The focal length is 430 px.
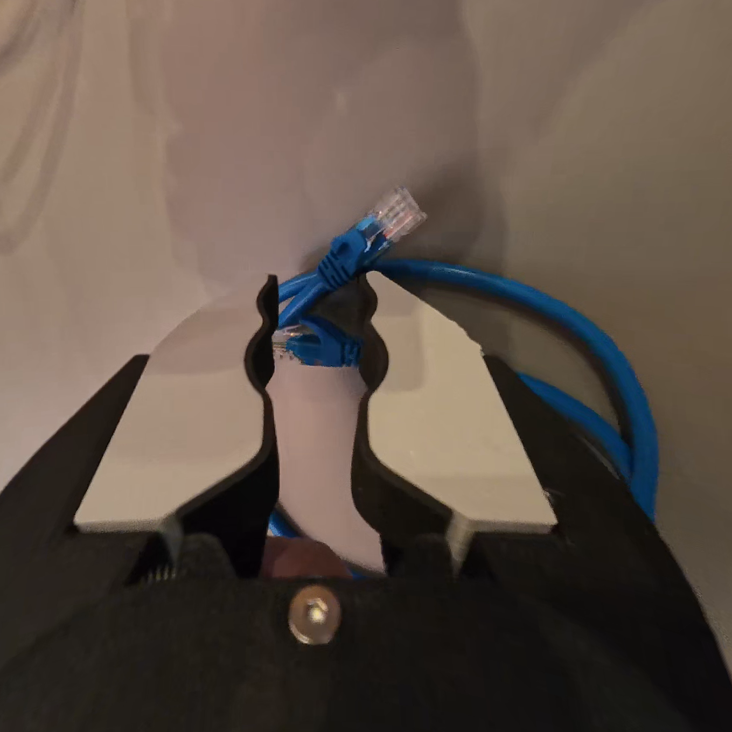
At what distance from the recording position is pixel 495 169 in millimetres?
129

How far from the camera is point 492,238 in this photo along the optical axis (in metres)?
0.136

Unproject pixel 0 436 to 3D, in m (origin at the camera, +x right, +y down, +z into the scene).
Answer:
(-0.190, 0.035, 0.212)

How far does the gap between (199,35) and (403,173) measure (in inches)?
3.36

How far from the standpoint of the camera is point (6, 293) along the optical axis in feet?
0.598

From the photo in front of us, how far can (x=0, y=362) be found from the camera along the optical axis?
196mm

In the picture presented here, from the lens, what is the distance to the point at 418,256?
0.142 m

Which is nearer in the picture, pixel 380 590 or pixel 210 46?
pixel 380 590

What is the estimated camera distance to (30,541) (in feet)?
0.192

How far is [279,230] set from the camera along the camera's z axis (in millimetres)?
148

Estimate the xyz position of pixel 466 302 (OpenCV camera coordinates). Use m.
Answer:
(0.032, -0.022, 0.144)

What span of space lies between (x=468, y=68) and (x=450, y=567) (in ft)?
0.422

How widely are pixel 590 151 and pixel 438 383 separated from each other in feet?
0.286

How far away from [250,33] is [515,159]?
95 mm

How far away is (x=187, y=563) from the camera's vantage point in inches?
2.29

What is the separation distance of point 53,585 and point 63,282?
0.164 m

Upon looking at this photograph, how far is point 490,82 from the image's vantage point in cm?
12.1

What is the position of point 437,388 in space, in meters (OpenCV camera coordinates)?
(0.013, 0.003, 0.088)

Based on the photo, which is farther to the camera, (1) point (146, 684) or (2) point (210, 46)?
(2) point (210, 46)

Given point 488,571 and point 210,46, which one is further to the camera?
point 210,46

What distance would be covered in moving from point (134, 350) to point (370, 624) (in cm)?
16.4
